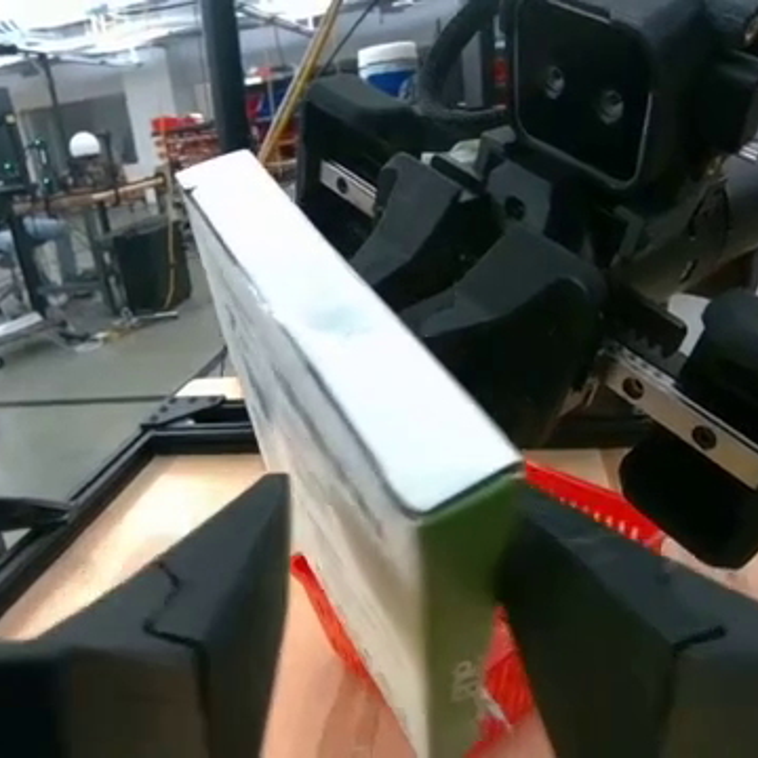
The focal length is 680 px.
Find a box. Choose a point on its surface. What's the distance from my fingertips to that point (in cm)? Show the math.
Where the fingertips would meet: at (393, 504), depth: about 11.0 cm
Box: at (392, 451), depth: about 7.8 cm
Ahead = object depth - fingertip depth = 7.8 - 11.0 = -3.2 cm
Right of the fingertips: about -0.3 cm
Down from the fingertips: about -1.1 cm
Distance = sqrt(ahead^2 + right^2 + down^2) = sqrt((-3.2)^2 + (-0.3)^2 + (-1.1)^2) = 3.4 cm
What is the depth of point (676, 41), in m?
0.150
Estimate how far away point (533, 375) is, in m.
0.176
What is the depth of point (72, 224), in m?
3.951
